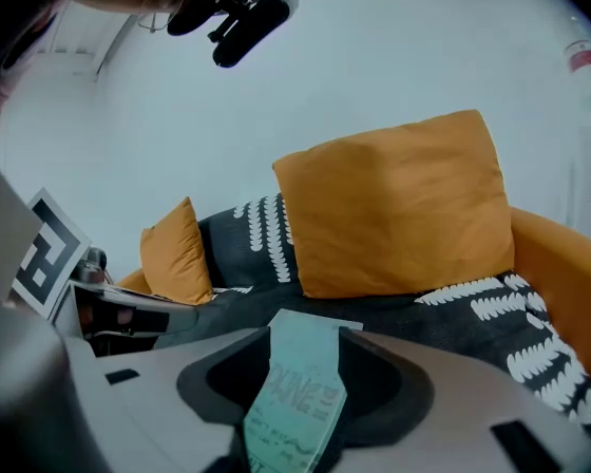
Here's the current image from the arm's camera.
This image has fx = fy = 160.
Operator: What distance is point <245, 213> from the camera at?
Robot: ~520 mm
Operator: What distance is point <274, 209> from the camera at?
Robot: ~475 mm
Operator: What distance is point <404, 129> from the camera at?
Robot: ~244 mm
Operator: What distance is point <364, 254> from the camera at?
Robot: ~277 mm
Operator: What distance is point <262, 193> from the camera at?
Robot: ~531 mm
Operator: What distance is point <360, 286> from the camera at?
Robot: ~295 mm
